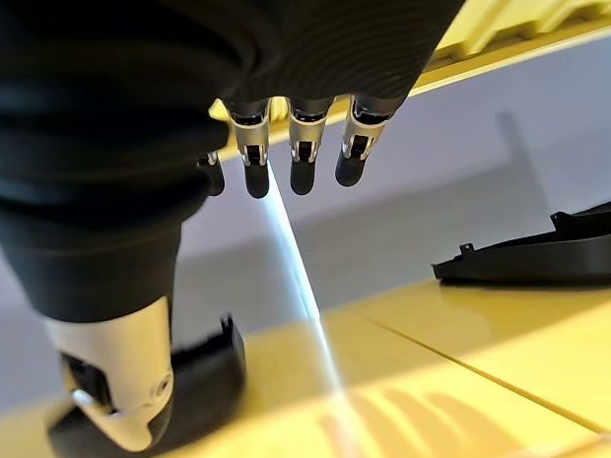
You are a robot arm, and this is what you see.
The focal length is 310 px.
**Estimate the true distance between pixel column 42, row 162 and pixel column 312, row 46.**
5.6 centimetres

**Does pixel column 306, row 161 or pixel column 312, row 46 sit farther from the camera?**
pixel column 306, row 161

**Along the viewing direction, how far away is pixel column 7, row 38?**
4.0 centimetres

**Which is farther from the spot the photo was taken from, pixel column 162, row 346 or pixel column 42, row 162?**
pixel column 162, row 346

